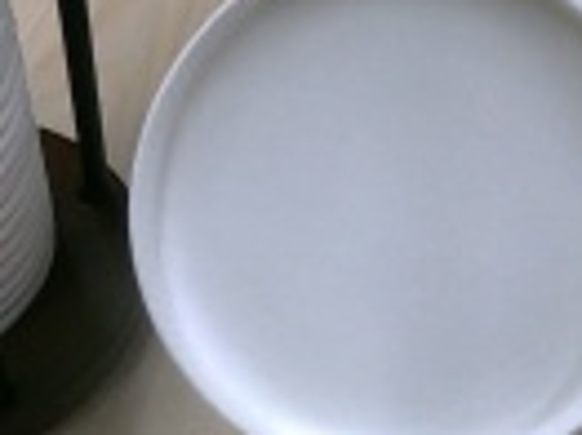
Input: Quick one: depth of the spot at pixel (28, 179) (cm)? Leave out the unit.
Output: 21
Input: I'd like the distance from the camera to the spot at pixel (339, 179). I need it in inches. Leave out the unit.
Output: 4
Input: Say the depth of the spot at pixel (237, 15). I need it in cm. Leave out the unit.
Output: 10
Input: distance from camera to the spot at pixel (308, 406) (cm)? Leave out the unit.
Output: 11
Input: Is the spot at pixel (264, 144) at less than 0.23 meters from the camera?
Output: yes
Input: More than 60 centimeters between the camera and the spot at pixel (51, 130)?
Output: no
